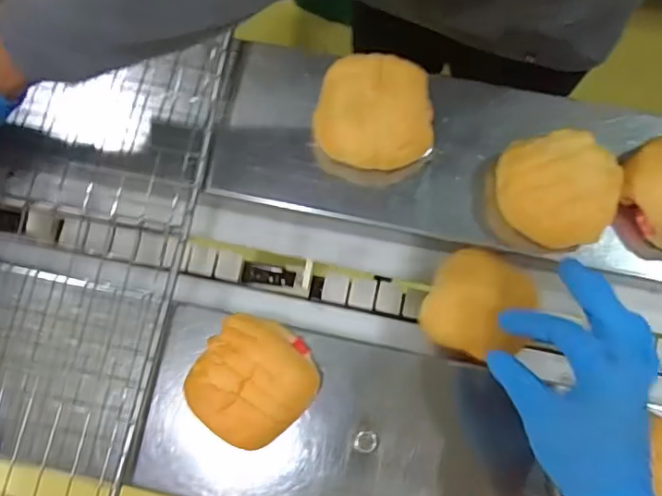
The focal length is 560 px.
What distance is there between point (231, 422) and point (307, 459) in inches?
3.06

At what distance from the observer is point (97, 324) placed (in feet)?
1.530

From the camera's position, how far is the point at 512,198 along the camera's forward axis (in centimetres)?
48.0

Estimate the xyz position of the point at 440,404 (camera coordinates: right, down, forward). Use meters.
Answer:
(0.092, 0.133, 0.469)

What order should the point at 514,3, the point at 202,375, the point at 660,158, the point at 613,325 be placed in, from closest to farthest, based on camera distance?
the point at 613,325, the point at 202,375, the point at 660,158, the point at 514,3

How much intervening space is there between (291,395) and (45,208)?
10.45 inches

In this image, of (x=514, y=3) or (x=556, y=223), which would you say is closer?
(x=556, y=223)

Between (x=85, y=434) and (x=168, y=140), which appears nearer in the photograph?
(x=85, y=434)

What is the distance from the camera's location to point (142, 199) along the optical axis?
48.5cm

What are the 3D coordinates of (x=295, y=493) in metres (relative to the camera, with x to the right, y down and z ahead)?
(-0.029, 0.200, 0.441)

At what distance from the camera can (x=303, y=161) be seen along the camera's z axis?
55.6 centimetres

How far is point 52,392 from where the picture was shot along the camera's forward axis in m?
0.455

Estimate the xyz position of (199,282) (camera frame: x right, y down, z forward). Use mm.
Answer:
(-126, 33, 526)

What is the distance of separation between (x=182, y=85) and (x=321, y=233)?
187mm

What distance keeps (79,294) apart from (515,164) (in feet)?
1.268

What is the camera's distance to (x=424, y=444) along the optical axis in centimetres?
45.5

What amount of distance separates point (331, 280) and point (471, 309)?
135 millimetres

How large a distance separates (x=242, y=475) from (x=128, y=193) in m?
0.259

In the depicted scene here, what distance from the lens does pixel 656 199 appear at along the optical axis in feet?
1.561

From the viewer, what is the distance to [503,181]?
1.587 ft

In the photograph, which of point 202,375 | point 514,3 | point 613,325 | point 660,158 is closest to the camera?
point 613,325

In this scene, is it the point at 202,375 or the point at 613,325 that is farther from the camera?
the point at 202,375

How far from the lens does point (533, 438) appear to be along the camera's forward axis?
1.214 ft
